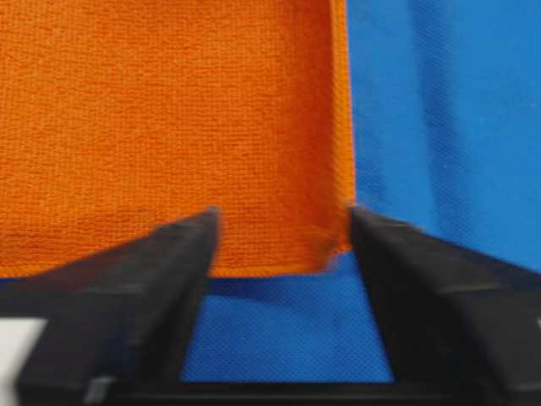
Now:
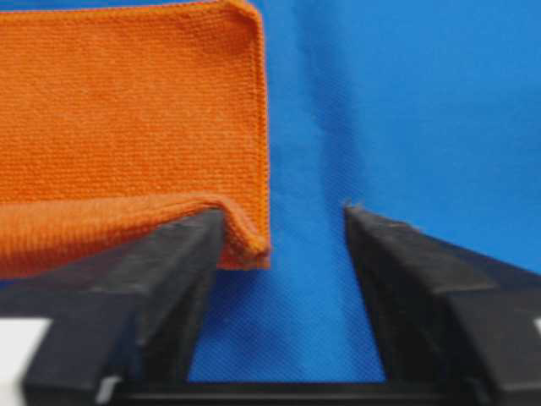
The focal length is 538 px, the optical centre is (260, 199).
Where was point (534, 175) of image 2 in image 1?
out of view
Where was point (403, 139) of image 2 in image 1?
out of view
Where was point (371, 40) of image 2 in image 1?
out of view
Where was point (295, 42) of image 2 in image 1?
out of view
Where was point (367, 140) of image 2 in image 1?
out of view
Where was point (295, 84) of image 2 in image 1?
out of view
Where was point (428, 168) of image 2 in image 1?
out of view
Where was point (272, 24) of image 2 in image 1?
out of view
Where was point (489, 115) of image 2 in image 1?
out of view
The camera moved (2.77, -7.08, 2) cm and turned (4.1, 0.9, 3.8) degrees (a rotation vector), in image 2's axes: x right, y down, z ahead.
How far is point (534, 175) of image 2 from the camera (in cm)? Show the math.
In image 1: out of view, so can't triangulate
Depth by eye ≈ 21.3 cm
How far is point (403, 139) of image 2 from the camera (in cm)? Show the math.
In image 1: out of view, so can't triangulate
Depth by eye ≈ 21.5 cm
